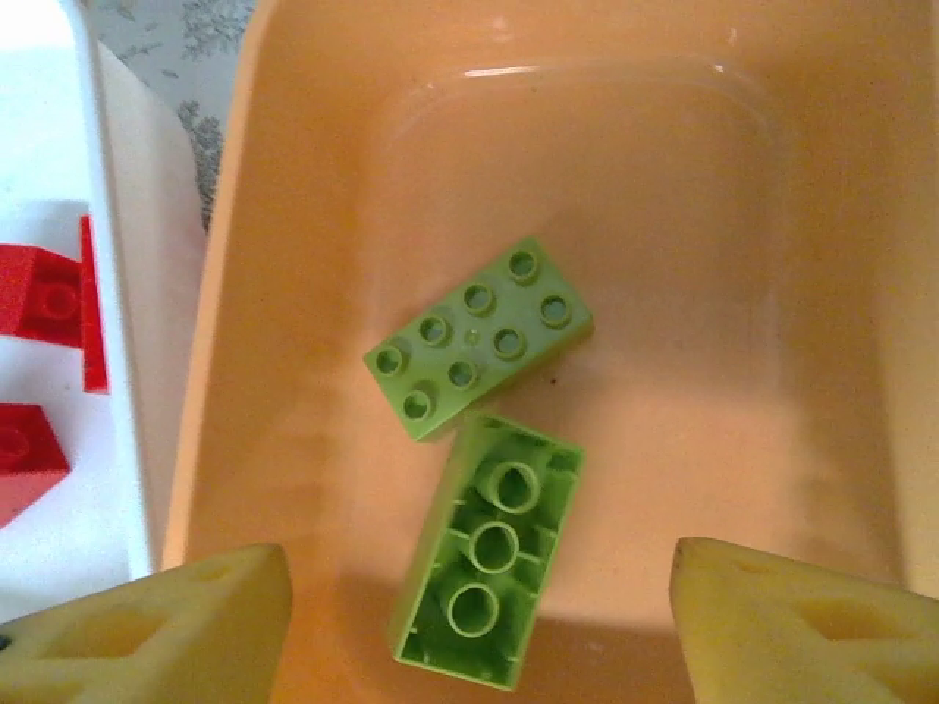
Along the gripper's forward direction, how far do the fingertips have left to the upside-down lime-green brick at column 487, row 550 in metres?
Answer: Approx. 0.042 metres.
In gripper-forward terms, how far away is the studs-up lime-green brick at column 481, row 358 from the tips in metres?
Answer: Approx. 0.079 metres.
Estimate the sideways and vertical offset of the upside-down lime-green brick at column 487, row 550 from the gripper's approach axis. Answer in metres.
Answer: Right 0.003 metres; down 0.036 metres.
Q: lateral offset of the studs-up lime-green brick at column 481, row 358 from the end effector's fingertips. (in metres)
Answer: Right 0.002 metres.
